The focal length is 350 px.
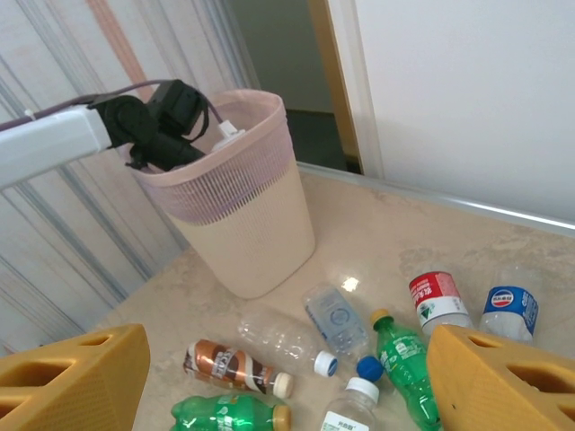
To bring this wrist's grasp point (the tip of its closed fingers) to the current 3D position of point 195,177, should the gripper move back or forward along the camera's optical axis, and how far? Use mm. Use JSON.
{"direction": "forward", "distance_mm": 378}

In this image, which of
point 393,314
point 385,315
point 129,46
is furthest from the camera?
point 129,46

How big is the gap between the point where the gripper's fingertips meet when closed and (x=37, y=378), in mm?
56

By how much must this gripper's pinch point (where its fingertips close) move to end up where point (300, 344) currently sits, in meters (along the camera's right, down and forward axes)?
(0.021, 0.154, 0.412)

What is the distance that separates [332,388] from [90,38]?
74.2 cm

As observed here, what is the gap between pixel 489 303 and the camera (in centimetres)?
46.6

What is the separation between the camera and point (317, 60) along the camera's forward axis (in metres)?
2.697

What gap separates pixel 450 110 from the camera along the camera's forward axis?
0.673 metres

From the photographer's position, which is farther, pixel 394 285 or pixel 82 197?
pixel 82 197

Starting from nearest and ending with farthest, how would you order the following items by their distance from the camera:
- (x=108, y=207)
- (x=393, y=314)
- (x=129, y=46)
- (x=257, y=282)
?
(x=393, y=314)
(x=257, y=282)
(x=129, y=46)
(x=108, y=207)

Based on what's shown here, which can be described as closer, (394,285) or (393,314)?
(393,314)

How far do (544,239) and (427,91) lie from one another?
13.15 inches

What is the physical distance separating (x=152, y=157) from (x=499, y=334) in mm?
508

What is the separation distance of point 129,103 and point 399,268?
1.594ft

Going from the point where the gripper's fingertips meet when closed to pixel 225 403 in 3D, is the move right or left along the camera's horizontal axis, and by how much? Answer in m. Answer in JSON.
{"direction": "left", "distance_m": 0.078}

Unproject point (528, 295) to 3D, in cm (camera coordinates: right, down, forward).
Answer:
(31.1, 10.5, 44.8)

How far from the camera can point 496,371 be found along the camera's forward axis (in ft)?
0.220

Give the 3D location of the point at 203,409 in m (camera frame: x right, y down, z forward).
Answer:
(-0.107, 0.256, 0.459)

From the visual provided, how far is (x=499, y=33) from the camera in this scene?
1.771 feet

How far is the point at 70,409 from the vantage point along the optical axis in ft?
0.210

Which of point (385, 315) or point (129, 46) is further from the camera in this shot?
point (129, 46)

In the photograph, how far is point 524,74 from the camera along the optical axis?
1.803 ft

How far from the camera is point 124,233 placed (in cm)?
80.3

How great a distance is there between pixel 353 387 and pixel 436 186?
20.86 inches

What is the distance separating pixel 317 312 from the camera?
527 millimetres

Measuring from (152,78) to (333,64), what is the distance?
399 mm

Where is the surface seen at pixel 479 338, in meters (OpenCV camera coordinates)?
(0.046, 0.030, 0.083)
